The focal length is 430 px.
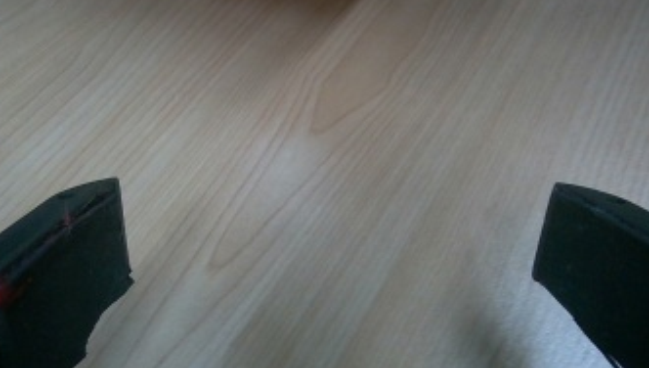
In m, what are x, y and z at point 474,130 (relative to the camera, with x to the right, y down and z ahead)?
(0.050, -0.018, 0.146)

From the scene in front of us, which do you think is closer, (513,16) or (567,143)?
(567,143)

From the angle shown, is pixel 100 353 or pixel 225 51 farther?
pixel 225 51

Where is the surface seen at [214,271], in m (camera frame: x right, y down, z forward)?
(-0.035, 0.027, 0.130)

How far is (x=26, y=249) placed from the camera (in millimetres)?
59

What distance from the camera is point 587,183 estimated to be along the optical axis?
0.132 meters

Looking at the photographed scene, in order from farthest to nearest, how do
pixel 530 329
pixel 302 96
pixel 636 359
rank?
1. pixel 302 96
2. pixel 530 329
3. pixel 636 359

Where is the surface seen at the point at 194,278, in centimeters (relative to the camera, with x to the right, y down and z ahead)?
(-4.1, 3.0, 12.9)

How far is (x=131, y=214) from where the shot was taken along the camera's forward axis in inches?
5.67

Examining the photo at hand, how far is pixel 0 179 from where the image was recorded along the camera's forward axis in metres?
0.160

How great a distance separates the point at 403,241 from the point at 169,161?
89 mm

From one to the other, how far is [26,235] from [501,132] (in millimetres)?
135

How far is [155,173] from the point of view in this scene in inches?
6.00

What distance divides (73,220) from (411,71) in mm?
130

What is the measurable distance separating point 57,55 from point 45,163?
6.8 centimetres

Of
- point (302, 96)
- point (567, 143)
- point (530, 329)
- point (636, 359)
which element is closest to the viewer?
point (636, 359)

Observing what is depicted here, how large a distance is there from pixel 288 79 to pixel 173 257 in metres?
0.082

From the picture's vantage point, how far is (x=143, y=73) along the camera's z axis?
18.2 centimetres

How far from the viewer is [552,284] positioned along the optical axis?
0.089 metres

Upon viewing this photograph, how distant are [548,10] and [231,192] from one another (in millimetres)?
141

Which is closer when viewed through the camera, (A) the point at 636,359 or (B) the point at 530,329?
(A) the point at 636,359

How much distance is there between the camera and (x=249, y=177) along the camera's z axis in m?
0.147

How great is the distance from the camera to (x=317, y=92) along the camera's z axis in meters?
0.164
